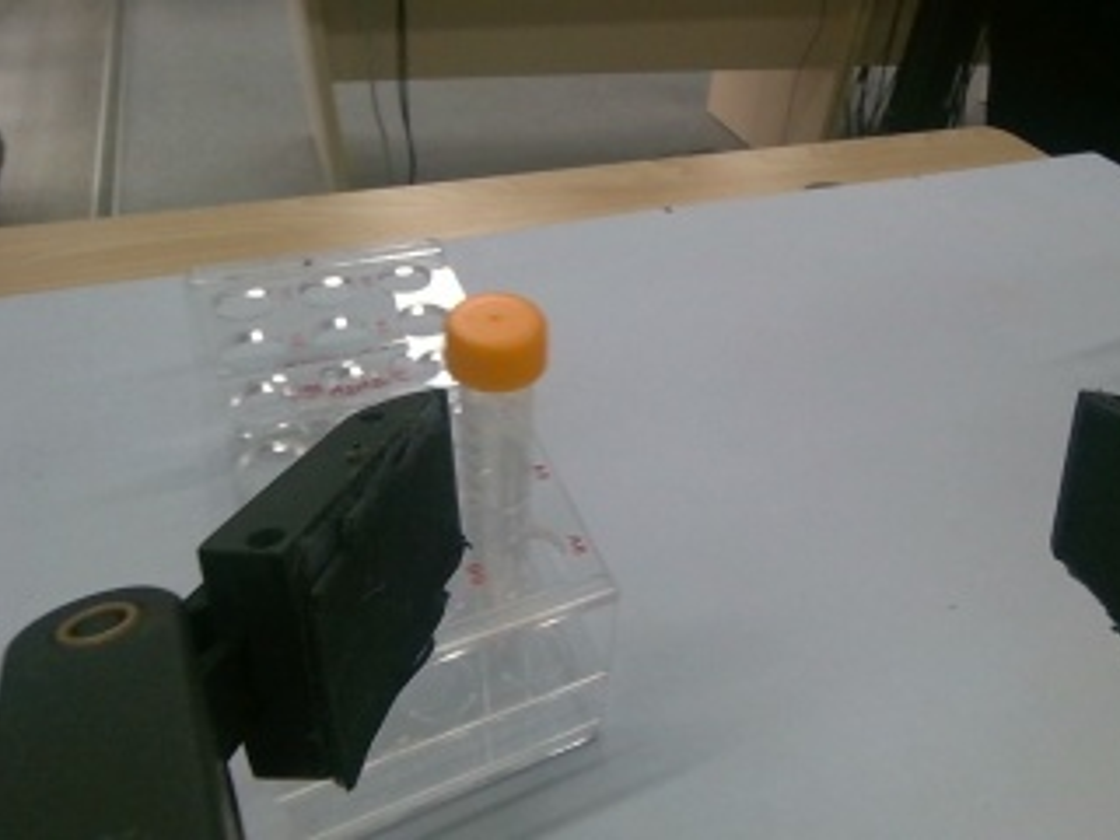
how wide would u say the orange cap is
Somewhere near 1.9 cm.
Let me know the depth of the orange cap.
The depth is 15.4 cm.
